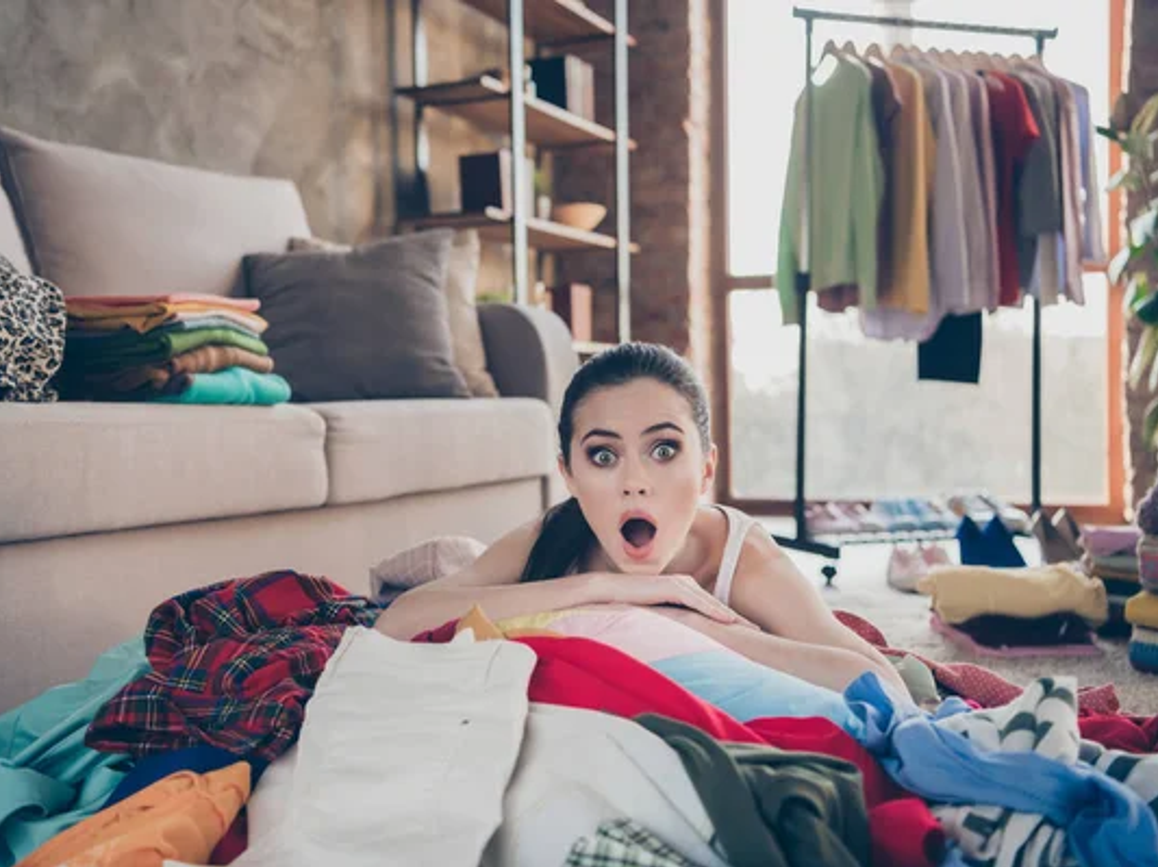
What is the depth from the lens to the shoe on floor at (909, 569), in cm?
295.5
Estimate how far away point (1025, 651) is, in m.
2.146
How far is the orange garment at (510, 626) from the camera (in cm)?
103.3
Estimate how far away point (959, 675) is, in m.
1.414
